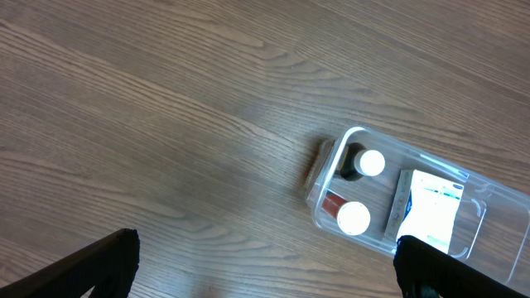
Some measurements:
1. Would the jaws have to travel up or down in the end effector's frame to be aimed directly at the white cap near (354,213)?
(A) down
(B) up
(A)
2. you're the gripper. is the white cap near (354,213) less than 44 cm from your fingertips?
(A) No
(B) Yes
(B)
